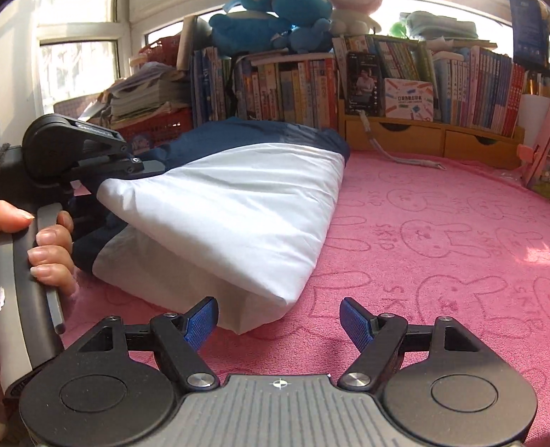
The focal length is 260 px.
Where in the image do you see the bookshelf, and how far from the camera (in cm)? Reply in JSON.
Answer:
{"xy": [380, 88], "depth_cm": 52.5}

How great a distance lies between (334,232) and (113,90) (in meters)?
0.716

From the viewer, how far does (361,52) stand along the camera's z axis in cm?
51.1

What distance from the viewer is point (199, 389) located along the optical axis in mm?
52

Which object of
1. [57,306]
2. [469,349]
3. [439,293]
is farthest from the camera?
[439,293]

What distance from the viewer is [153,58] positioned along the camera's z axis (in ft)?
1.841

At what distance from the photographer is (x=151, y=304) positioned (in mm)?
191

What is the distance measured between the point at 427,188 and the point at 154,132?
2.132 feet

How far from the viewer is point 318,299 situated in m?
0.187

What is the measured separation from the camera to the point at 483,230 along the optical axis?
9.77 inches

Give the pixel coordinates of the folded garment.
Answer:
(239, 222)

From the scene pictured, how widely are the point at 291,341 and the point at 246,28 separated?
0.645 metres

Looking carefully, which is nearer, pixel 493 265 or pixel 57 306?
pixel 57 306

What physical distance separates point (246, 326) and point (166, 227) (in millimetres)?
75

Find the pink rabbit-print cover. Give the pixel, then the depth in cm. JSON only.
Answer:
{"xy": [433, 243], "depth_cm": 23.5}

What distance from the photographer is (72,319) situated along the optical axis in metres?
0.174

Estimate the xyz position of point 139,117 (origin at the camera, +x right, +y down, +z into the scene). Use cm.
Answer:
(-32.3, -25.9, 54.4)

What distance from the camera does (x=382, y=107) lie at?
53.3 centimetres

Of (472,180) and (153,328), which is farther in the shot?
(472,180)

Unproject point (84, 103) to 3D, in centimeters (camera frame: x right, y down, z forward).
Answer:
(-60.7, -39.2, 62.3)
